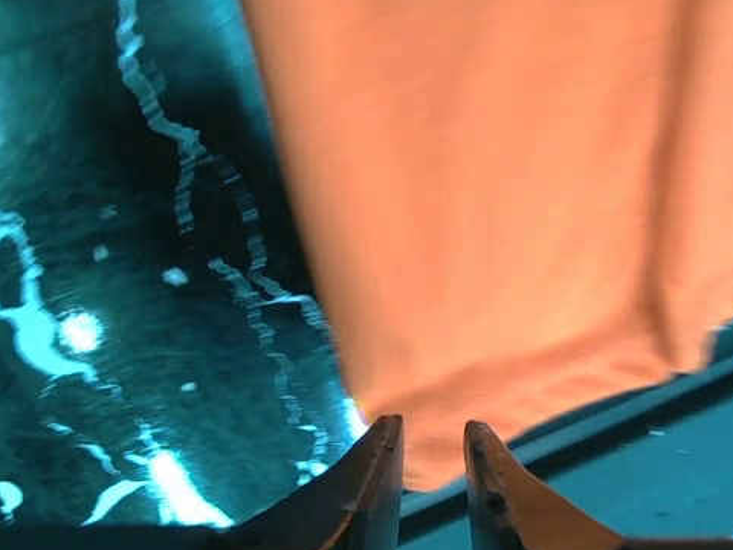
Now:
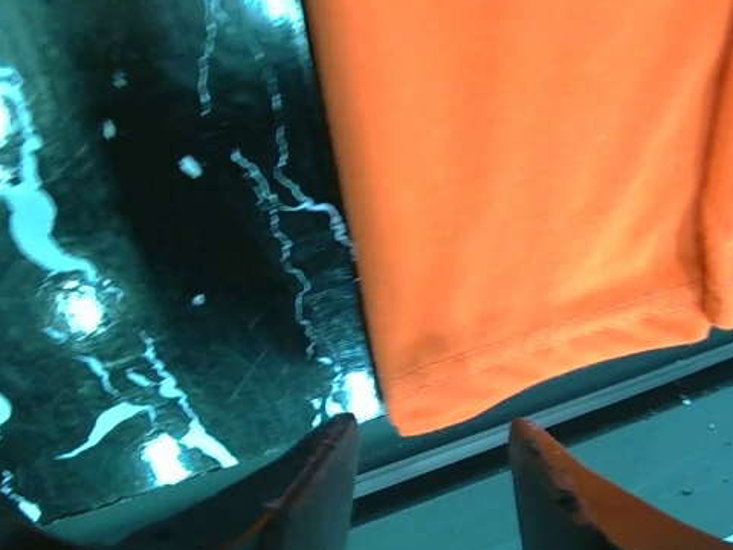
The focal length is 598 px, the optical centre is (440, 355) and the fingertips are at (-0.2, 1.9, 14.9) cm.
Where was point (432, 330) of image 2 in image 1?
[413, 386]
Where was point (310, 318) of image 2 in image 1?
[293, 393]
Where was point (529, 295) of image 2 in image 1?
[500, 351]
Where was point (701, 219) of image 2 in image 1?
[654, 273]
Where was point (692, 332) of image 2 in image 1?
[654, 374]
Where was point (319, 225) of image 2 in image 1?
[295, 313]
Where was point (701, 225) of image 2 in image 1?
[654, 278]
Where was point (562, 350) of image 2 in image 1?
[538, 399]
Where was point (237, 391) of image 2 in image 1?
[228, 462]
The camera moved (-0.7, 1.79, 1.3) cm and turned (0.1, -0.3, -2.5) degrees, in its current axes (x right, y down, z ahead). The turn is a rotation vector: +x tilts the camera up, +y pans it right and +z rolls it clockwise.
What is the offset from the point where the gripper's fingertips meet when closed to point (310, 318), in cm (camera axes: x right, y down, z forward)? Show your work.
Same point in image 1: (293, 393)
Lens distortion: small
Without the rotation = (293, 393) rotated by (-0.1, 0.3, 2.5) degrees = (295, 388)
Disparity in y = 388 - 318 = 70 px
Pixels from centre = 388 - 355 = 33 px
Depth = (focal length * move down - pixels from centre * move ahead) / disparity = (598 * 1.79 - 33 * 1.3) / 70 = (1070.42 - 42.9) / 70 = 1027.52 / 70 = 14.7 cm
Right of the camera = (x - centre x) * depth / focal length = (310 - 440) * 14.7 / 598 = -3.2 cm
Down from the camera = (y - centre y) * depth / focal length = (318 - 355) * 14.7 / 598 = -0.9 cm
From the fingertips = (right, down, depth) - fingertips = (-3.2, -0.9, 14.7) - (-0.2, 1.9, 14.9) = (-3.0, -2.8, -0.2) cm
Between the fingers? no
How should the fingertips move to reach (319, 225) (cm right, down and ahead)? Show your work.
Same point in image 1: (295, 313)
Lens distortion: small
Without the rotation = (295, 313) rotated by (-0.1, 0.3, 2.5) degrees = (300, 308)
Disparity in y = 308 - 225 = 83 px
Pixels from centre = 308 - 355 = -47 px
Depth = (focal length * move down - pixels from centre * move ahead) / disparity = (598 * 1.79 - (-47) * 1.3) / 83 = (1070.42 - (-61.1)) / 83 = 1131.52 / 83 = 13.6 cm
Right of the camera = (x - centre x) * depth / focal length = (319 - 440) * 13.6 / 598 = -2.8 cm
Down from the camera = (y - centre y) * depth / focal length = (225 - 355) * 13.6 / 598 = -3.0 cm
From the fingertips = (right, down, depth) - fingertips = (-2.8, -3.0, 13.6) - (-0.2, 1.9, 14.9) = (-2.6, -4.9, -1.3) cm
Between the fingers? no
